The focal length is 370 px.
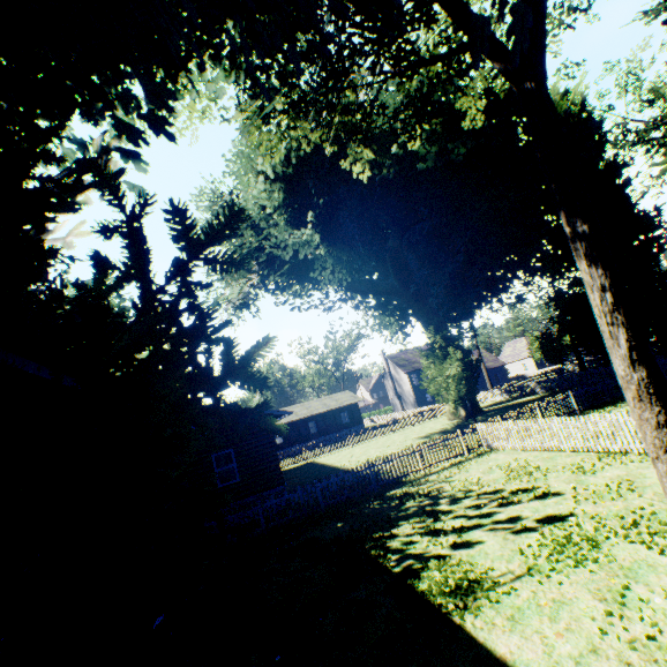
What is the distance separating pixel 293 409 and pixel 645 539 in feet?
168

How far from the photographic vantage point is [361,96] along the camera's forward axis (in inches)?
398

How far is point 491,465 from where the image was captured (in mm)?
15041

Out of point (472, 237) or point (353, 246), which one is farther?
point (472, 237)

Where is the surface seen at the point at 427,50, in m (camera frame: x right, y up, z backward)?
(2.35, 7.09, -9.21)

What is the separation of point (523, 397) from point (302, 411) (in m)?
29.7

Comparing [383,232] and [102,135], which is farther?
[383,232]

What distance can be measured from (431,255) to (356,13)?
2595 centimetres

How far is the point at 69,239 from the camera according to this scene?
208 inches

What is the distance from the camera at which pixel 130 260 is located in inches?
80.9

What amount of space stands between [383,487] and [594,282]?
12.9 m

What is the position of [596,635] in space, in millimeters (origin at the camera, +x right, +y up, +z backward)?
(3521, -4053, -4948)

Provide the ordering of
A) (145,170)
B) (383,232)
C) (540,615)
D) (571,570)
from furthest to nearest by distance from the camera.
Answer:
(383,232), (571,570), (540,615), (145,170)

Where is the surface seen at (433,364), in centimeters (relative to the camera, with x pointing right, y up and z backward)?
(1098, -339, -4067)

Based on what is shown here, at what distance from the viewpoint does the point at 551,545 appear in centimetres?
755

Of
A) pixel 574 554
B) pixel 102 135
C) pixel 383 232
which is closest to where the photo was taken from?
pixel 102 135

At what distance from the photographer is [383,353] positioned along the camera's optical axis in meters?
70.5

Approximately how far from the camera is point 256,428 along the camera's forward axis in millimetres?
19162

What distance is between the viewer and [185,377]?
2.01 metres

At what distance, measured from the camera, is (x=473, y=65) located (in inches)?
139

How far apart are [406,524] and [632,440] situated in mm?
7447

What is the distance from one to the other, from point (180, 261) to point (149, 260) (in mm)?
162

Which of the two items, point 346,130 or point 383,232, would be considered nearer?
point 346,130
